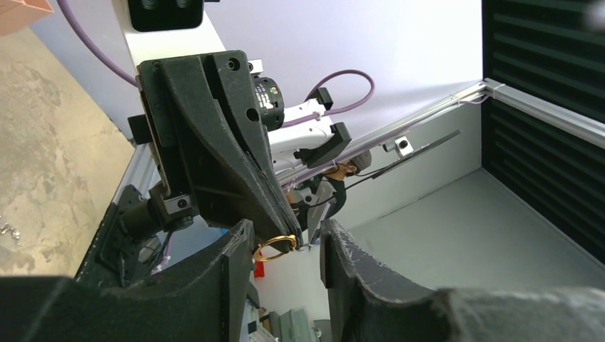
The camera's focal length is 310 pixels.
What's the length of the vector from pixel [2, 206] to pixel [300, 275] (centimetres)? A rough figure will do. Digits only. 276
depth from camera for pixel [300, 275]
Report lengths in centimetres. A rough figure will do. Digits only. 295
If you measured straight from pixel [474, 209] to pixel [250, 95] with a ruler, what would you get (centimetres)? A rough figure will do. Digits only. 340
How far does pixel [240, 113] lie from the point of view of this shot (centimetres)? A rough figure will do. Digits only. 18
